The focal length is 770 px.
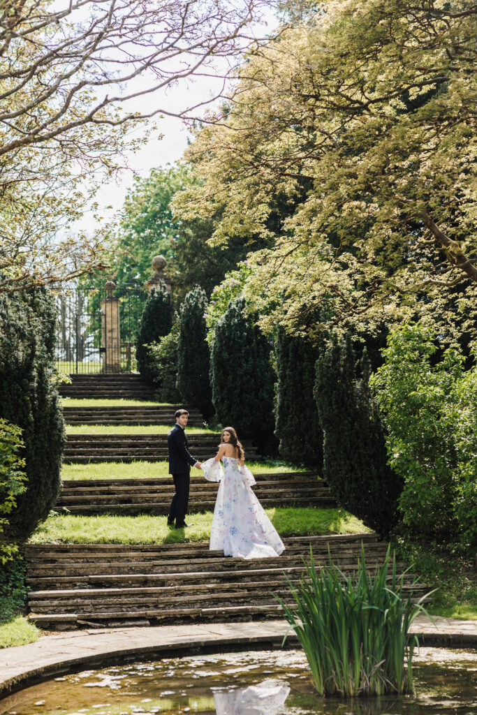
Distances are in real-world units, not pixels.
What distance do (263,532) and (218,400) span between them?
7.81 metres

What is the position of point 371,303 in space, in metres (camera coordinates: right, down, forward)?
(2.48, -1.00, 14.25)

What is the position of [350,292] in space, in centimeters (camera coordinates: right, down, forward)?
(238, -138, 1636)

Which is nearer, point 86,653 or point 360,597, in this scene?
point 360,597

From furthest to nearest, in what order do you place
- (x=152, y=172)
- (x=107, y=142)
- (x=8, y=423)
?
(x=152, y=172) → (x=8, y=423) → (x=107, y=142)

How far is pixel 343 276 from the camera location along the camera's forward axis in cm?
1520

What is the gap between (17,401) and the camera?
36.0ft

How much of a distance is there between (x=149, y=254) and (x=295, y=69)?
3143cm

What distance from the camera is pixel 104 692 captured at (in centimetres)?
614

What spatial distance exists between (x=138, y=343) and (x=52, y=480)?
14410 mm

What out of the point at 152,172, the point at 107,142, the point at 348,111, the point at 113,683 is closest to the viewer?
the point at 113,683

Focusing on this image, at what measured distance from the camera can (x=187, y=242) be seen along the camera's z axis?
106 feet

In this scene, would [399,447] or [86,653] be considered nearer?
[86,653]

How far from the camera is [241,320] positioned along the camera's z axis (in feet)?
63.1

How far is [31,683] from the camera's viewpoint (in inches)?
256

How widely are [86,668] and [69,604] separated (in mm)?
2604

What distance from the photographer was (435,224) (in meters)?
13.1

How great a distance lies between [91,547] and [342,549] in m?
3.76

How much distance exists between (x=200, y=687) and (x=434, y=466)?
6.65 metres

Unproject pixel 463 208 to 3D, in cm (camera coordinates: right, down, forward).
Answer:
(381, -252, 1299)

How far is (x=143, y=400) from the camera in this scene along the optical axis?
23.7 m

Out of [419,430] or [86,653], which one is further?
[419,430]

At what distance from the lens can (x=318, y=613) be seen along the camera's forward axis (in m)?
5.39
